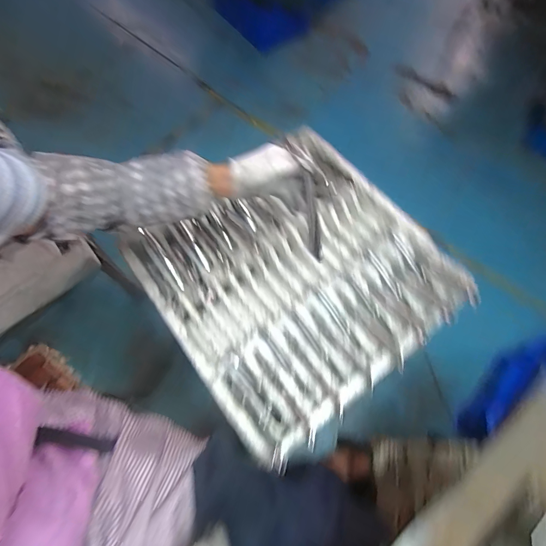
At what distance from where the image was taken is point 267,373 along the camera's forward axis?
665mm

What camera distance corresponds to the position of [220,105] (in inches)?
77.22

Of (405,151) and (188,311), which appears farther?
(405,151)

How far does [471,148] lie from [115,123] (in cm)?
204.5

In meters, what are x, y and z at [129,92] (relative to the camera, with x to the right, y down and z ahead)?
(-0.878, -1.108, 2.131)

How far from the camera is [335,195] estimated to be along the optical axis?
0.814m

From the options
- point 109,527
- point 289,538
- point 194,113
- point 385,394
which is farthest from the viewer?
point 194,113

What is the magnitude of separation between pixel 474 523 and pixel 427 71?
8.004 ft

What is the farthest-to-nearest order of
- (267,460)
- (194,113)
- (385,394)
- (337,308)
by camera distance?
(194,113), (385,394), (337,308), (267,460)

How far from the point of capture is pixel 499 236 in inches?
78.88

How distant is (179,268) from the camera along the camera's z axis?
758mm

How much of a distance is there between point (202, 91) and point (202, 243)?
1.506 meters

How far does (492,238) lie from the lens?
79.78 inches

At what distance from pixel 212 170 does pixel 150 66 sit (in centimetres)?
199.8

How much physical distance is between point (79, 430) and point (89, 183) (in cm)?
30.8

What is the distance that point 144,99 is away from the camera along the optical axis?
6.899 feet

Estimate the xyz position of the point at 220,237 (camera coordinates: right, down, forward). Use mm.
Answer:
(-116, -78, 775)

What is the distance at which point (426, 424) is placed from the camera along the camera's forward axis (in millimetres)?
1140

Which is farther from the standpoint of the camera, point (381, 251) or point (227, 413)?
point (381, 251)

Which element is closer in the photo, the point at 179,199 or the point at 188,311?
the point at 179,199

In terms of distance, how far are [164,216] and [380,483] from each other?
0.693 meters

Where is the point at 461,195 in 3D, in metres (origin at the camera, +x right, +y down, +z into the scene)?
(1.084, -0.446, 1.994)

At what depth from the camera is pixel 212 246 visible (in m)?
0.771
